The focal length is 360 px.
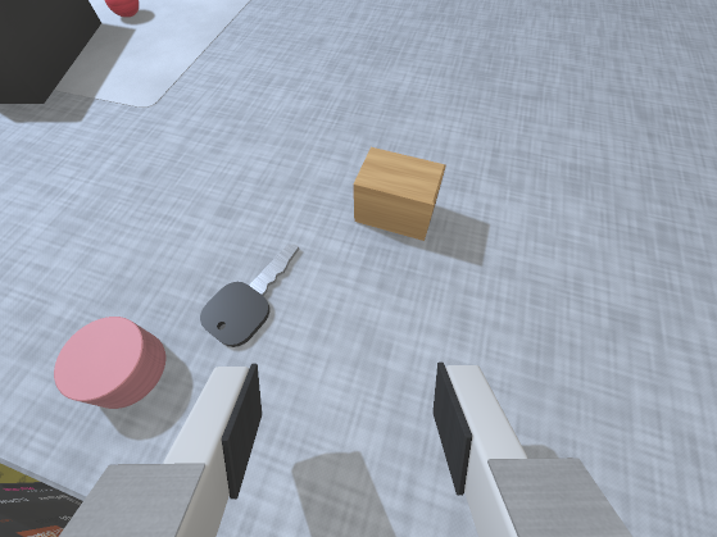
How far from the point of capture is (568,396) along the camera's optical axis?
156mm

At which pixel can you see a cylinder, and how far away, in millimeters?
(109, 363), 144 millimeters

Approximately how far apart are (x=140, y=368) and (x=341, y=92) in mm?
214

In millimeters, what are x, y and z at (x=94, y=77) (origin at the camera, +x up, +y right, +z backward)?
(148, -203, -266)

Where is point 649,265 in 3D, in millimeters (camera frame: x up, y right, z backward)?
(2, 150, -185)

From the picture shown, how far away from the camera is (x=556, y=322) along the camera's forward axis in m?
0.172

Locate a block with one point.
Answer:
(396, 192)

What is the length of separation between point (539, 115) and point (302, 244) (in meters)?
0.186

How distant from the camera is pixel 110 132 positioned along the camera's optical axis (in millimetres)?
237

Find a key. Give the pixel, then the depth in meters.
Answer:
[244,304], 0.174 meters

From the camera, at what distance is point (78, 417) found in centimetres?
15.5

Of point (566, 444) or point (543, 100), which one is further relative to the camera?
point (543, 100)

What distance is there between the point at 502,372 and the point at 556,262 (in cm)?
6.8

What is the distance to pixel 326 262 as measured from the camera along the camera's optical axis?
0.618 ft

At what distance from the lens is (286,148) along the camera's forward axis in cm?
22.9

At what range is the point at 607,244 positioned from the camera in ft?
0.629

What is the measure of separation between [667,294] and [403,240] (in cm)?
13.1

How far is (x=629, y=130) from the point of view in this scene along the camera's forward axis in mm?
233

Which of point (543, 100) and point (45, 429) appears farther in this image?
point (543, 100)
